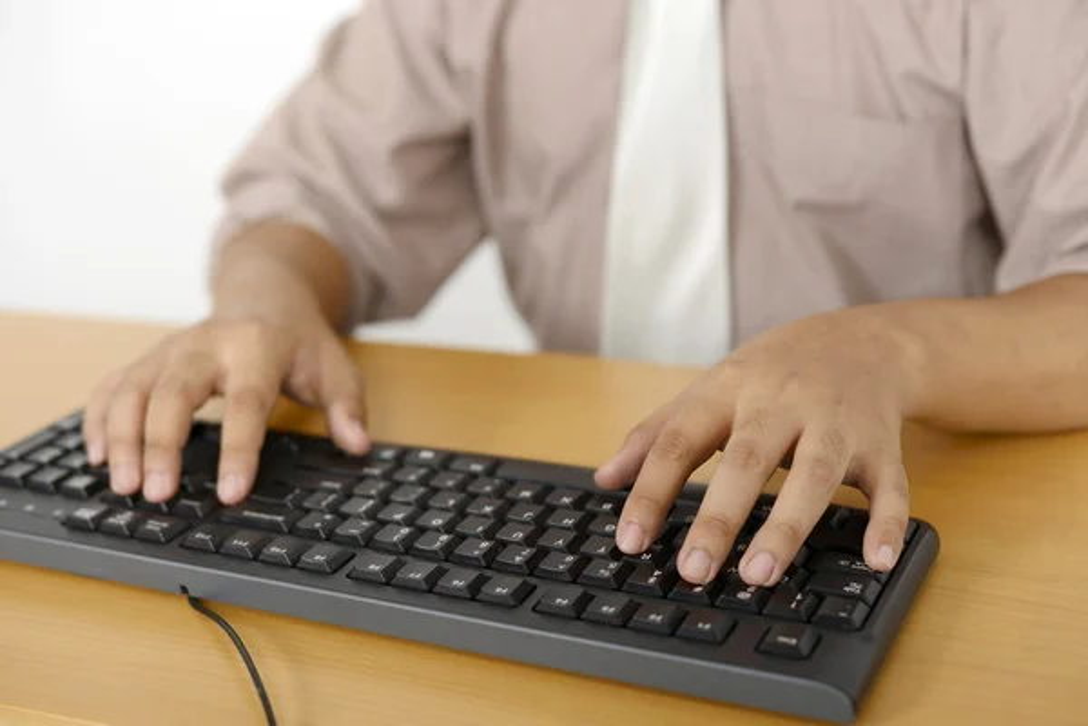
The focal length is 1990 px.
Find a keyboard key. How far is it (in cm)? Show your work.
Location: (262, 518)
Edge pixels: (220, 514), (301, 518)
Apparent span = sqrt((301 - 220)^2 + (518 - 514)^2) = 81 px
Real span: about 3.3 cm
Distance from the camera = focal length * real span / apparent span = 1990 * 3.3 / 81 = 81.1 cm
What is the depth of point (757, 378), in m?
0.81
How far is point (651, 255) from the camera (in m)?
1.15
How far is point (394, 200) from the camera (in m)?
1.20
